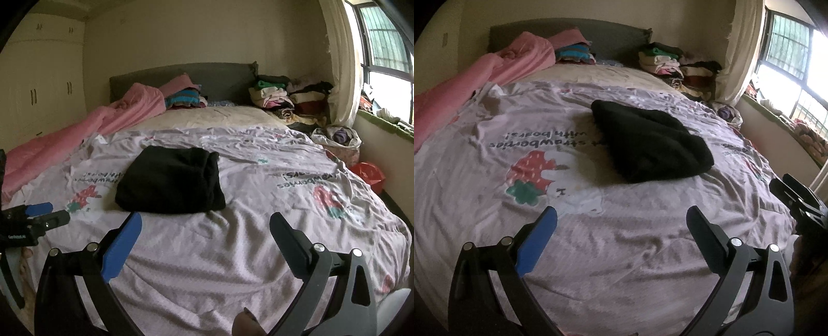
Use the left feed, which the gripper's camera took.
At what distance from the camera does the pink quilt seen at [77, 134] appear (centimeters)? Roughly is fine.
The camera is 65 cm from the pink quilt seen at [77, 134].

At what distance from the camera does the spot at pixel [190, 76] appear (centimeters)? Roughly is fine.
The camera is 183 cm from the spot at pixel [190, 76].

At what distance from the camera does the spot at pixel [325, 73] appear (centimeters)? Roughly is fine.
The camera is 136 cm from the spot at pixel [325, 73].

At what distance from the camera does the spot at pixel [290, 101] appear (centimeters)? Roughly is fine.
The camera is 142 cm from the spot at pixel [290, 101].

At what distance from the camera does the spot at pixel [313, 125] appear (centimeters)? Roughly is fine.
The camera is 141 cm from the spot at pixel [313, 125].

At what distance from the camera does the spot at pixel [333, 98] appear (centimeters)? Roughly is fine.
The camera is 121 cm from the spot at pixel [333, 98].

